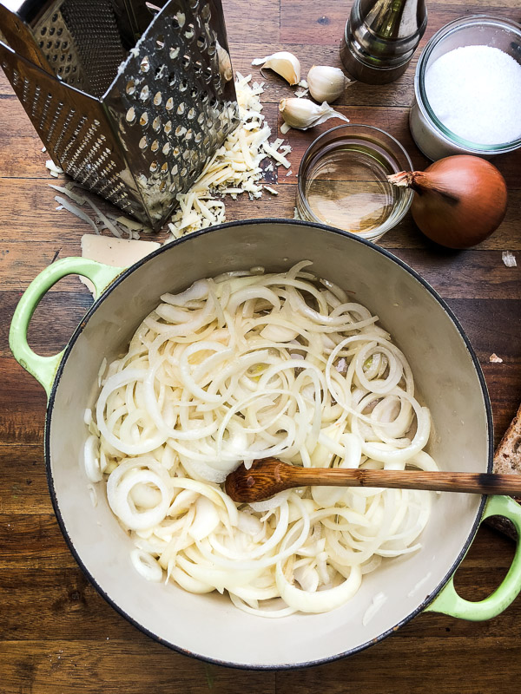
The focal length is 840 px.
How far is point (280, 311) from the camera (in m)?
0.513
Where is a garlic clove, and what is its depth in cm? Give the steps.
Pixel: (306, 114)
Edge pixels: (280, 112), (348, 119)
Apparent size = √((348 − 280)² + (119 − 112)²) = 68 px
True size ≈ 4.3 cm
Depth = focal length × true size ÷ apparent size = 840 × 4.3 ÷ 68 = 53.1 cm
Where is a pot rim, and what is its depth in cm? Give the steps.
Pixel: (86, 322)
Edge pixels: (214, 228), (312, 665)
Apparent size = √((312 − 214)² + (665 − 228)²) = 448 px
True size ≈ 23.4 cm
Depth = focal length × true size ÷ apparent size = 840 × 23.4 ÷ 448 = 43.9 cm
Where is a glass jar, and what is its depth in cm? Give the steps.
Pixel: (353, 180)
Edge pixels: (309, 147), (402, 218)
Apparent size = √((402 − 309)² + (218 − 147)²) = 117 px
True size ≈ 7.6 cm
Depth = focal length × true size ÷ apparent size = 840 × 7.6 ÷ 117 = 54.6 cm
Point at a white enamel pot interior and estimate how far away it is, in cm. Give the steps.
Pixel: (435, 387)
Edge pixels: (161, 640), (386, 255)
Apparent size = √((386 − 161)² + (640 − 255)²) = 446 px
True size ≈ 25.2 cm
Depth = focal length × true size ÷ apparent size = 840 × 25.2 ÷ 446 = 47.5 cm
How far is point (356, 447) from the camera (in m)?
0.493
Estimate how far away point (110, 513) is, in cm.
49.0
